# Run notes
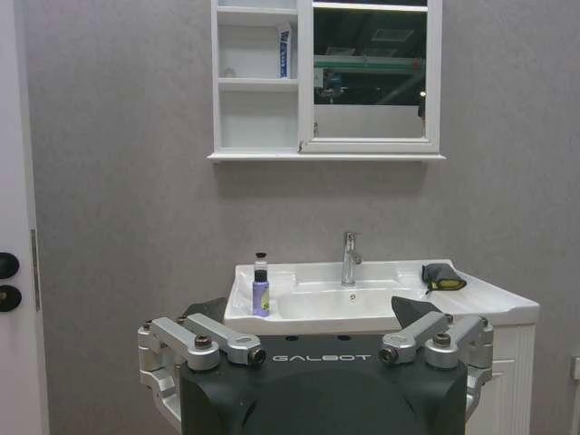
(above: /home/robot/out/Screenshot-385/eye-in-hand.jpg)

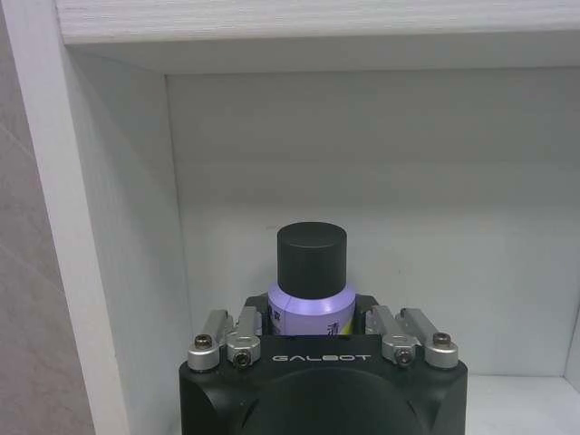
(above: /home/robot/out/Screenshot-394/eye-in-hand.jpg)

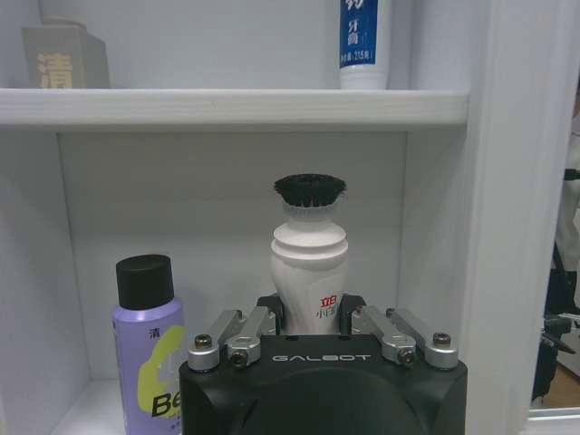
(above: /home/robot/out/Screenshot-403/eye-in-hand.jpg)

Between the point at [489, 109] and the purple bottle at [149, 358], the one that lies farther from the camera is the purple bottle at [149, 358].
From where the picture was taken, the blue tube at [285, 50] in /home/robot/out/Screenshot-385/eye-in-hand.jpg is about 4 ft away.
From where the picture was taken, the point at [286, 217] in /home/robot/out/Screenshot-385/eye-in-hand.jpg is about 4 ft away.
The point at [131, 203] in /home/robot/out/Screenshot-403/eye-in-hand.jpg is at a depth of 1 ft.
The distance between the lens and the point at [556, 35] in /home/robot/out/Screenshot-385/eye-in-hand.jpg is 4 ft.
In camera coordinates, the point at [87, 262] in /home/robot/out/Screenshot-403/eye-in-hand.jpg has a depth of 1 ft.
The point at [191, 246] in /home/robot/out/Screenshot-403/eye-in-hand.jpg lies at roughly 1 ft from the camera.
